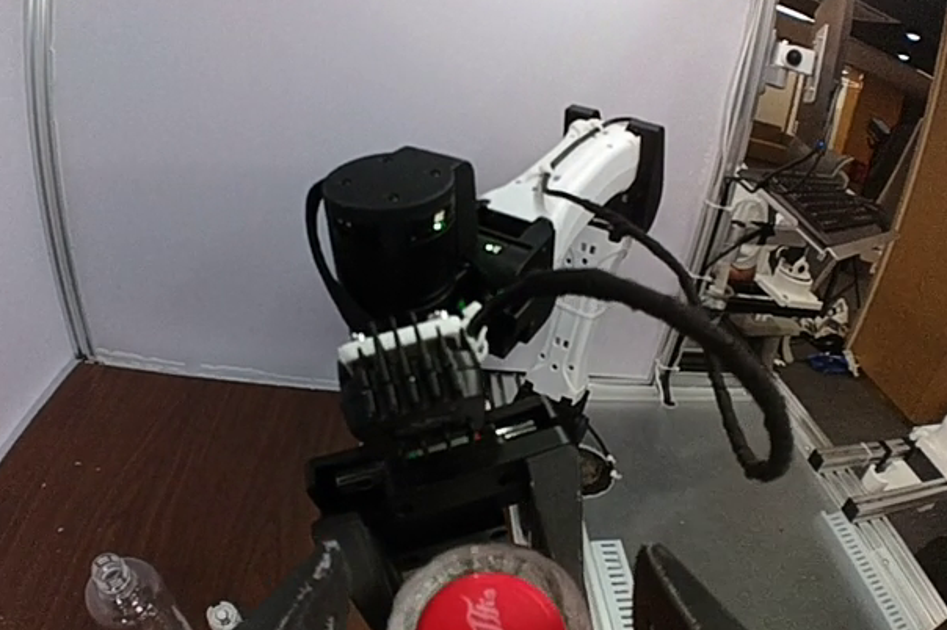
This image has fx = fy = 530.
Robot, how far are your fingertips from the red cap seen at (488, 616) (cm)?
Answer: 1.0cm.
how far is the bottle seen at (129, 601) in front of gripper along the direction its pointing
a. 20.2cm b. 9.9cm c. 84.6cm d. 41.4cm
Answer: b
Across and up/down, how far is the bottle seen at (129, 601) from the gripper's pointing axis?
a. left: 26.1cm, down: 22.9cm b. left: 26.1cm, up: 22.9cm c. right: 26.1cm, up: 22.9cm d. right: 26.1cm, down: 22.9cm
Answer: a
